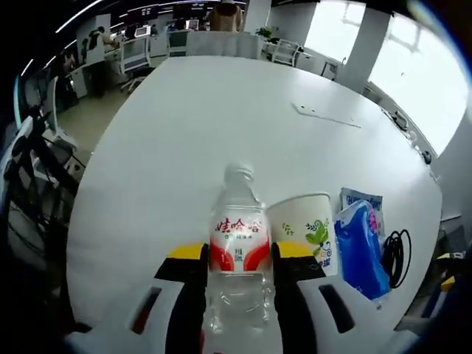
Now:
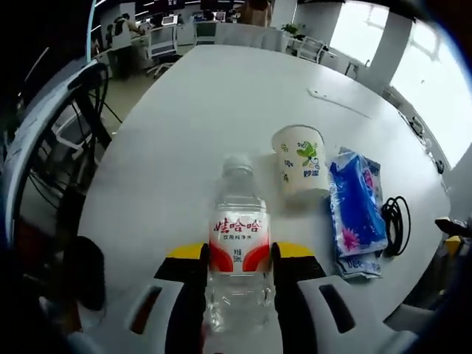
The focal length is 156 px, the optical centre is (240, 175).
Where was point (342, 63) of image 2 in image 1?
[318, 64]
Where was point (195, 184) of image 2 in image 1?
hidden
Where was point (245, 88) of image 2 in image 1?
[220, 114]
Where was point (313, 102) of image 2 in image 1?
[302, 122]
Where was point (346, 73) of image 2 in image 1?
[322, 73]
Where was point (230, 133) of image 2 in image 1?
[205, 193]
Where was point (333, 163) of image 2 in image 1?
[338, 221]
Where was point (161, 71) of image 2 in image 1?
[135, 85]
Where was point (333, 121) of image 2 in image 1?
[327, 145]
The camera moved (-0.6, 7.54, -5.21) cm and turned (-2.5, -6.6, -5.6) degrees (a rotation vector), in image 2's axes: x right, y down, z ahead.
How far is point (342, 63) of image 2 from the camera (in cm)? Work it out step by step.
In image 1: (318, 64)
Lens distortion: too large to triangulate
Estimated depth: about 215.9 cm
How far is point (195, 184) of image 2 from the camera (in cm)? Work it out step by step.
In image 1: hidden, so can't triangulate
Estimated depth: about 18.5 cm
